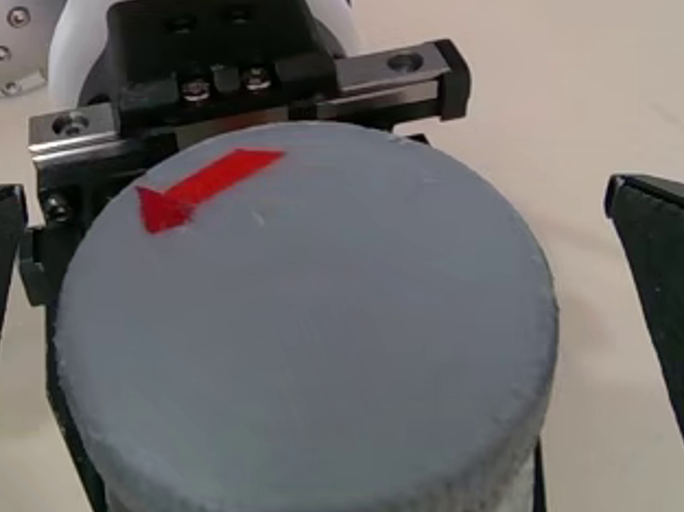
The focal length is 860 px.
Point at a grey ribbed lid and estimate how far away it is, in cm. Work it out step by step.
Pixel: (307, 373)
Edge pixels: (57, 346), (556, 346)
Size in the image = 556 − 57 = 499 px
True size ≈ 4.1 cm
Distance = focal length × true size / size in the image = 860 × 4.1 / 499 = 7.1 cm
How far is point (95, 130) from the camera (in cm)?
13.1
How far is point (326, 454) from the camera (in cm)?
6.2
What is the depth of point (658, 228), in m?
0.09
